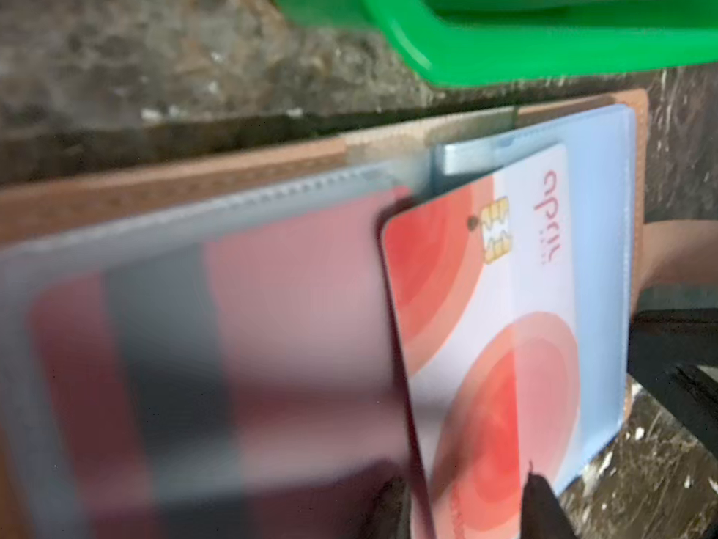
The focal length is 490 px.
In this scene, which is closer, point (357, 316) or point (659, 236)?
point (357, 316)

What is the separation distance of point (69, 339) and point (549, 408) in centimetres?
9.8

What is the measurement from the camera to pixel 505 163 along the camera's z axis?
9.5 centimetres

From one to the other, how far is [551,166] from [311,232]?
0.055 metres

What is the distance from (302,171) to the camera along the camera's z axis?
0.078m

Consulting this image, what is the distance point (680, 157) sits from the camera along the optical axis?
0.503ft

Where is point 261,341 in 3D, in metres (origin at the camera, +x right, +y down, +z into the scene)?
(-0.014, 0.010, 0.081)

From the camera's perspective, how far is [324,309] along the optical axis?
8.5 cm

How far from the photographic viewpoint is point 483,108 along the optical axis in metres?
0.098

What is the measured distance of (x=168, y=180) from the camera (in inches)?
2.78

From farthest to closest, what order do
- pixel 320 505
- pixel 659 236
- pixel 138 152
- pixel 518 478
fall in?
pixel 659 236
pixel 518 478
pixel 320 505
pixel 138 152

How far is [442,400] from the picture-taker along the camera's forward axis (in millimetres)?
100

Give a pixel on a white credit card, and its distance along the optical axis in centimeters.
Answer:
(502, 316), 10.2 centimeters

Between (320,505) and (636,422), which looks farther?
(636,422)

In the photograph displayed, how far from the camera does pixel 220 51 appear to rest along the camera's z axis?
72mm

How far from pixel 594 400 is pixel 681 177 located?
8.5cm

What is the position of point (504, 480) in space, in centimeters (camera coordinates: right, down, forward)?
(3.5, 4.6, 11.6)
